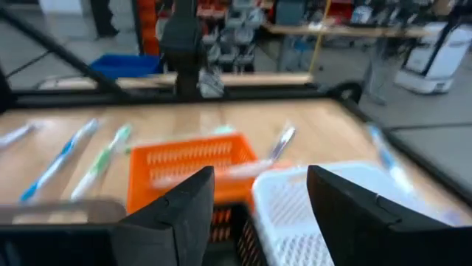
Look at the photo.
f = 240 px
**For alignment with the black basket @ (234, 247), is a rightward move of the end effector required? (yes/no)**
No.

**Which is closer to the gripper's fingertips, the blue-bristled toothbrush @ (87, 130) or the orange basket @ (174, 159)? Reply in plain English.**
When the blue-bristled toothbrush @ (87, 130) and the orange basket @ (174, 159) are compared by distance to the fingertips, the closer is the orange basket.

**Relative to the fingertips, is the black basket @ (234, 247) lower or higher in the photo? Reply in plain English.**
The black basket @ (234, 247) is lower in the photo.

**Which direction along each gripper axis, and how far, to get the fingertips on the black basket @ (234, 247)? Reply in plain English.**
The fingertips will meet the black basket @ (234, 247) after a gripper-frame move of 1.3cm to the left, 14.9cm down and 10.1cm forward.

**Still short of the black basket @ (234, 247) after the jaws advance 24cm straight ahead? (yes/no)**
No.

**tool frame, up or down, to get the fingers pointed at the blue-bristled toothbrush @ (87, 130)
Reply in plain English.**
For pointing at the blue-bristled toothbrush @ (87, 130), the required vertical shift in the gripper's frame is down.

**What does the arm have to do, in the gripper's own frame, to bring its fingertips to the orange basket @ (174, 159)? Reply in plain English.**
The TCP reaches the orange basket @ (174, 159) after a tool-frame translation of 9.8cm to the left, 9.3cm down and 20.2cm forward.

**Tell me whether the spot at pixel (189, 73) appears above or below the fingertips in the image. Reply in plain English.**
In the image, the spot at pixel (189, 73) is above the fingertips.

